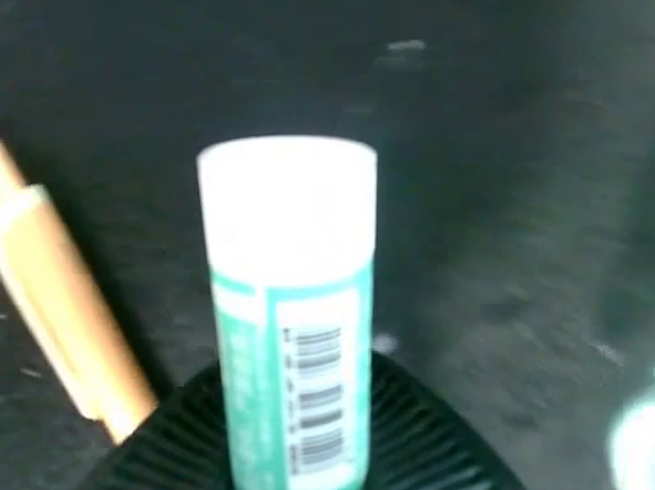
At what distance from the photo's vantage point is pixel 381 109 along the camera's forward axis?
0.474ft

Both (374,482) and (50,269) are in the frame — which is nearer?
(374,482)

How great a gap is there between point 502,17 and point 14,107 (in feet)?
0.382

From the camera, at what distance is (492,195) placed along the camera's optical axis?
15.6cm

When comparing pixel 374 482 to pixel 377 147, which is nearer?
pixel 374 482

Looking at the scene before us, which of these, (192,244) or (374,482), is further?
(192,244)

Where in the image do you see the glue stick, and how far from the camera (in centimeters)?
(296, 303), 7.7 centimeters

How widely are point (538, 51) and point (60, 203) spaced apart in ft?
0.405

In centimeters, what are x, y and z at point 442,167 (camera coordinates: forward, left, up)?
(15.1, -3.0, 2.0)

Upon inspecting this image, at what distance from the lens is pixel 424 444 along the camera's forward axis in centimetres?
9.5

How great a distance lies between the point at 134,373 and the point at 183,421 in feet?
0.164

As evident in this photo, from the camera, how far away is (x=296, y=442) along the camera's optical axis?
0.083m

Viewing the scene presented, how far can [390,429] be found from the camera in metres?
0.098

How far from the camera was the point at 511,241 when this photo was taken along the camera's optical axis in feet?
0.524

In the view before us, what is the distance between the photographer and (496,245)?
159 mm

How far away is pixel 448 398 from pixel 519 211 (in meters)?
0.057

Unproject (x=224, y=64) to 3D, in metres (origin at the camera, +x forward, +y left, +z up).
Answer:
(0.135, 0.024, 0.042)

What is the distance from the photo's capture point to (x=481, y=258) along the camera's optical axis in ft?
0.521
